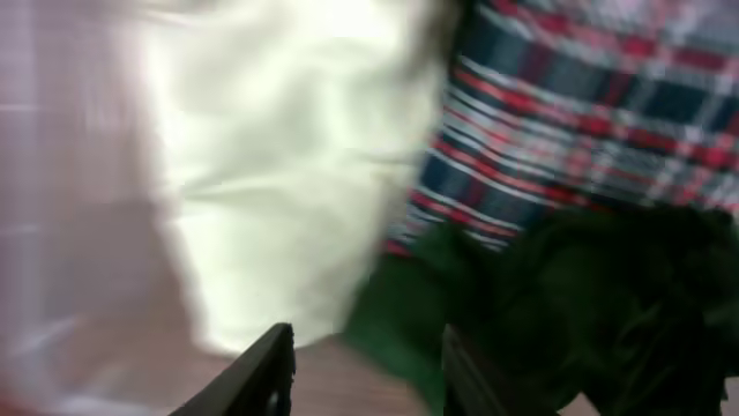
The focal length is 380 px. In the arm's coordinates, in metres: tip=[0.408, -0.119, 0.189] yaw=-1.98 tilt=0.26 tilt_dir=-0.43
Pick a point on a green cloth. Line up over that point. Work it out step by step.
Green cloth: at (596, 310)
Spot straight below the gripper: (368, 222)
Gap right in the image ~ 0.108 m
Gap up in the image ~ -0.027 m
Image right, in the arm's axes = (cos(yaw), sin(yaw)) = (cos(-1.98), sin(-1.98)) = (-0.398, -0.917)
Image up, in the arm's axes = (-sin(yaw), cos(yaw)) = (0.917, -0.398)
Move = gap right * image right + gap up * image up = 0.108 * (-0.398, -0.917) + (-0.027) * (0.917, -0.398) = (-0.068, -0.088) m
New position = tip + move = (0.408, -0.119) + (-0.068, -0.088) = (0.340, -0.207) m
Distance to move = sqrt((-0.068)**2 + (-0.088)**2) = 0.111 m
Lined up to begin with (within 0.02 m)? 0.111 >= 0.02, so no
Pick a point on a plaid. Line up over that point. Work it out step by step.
Plaid: at (591, 120)
Spot straight below the gripper: (368, 222)
Gap right in the image ~ 0.105 m
Gap up in the image ~ 0.060 m
Image right, in the arm's axes = (cos(yaw), sin(yaw)) = (cos(-1.98), sin(-1.98)) = (-0.398, -0.917)
Image up, in the arm's axes = (-sin(yaw), cos(yaw)) = (0.917, -0.398)
Move = gap right * image right + gap up * image up = 0.105 * (-0.398, -0.917) + 0.060 * (0.917, -0.398) = (0.013, -0.120) m
New position = tip + move = (0.408, -0.119) + (0.013, -0.120) = (0.421, -0.239) m
Distance to move = sqrt(0.013**2 + (-0.120)**2) = 0.121 m
Lined up to begin with (within 0.02 m)? 0.121 >= 0.02, so no
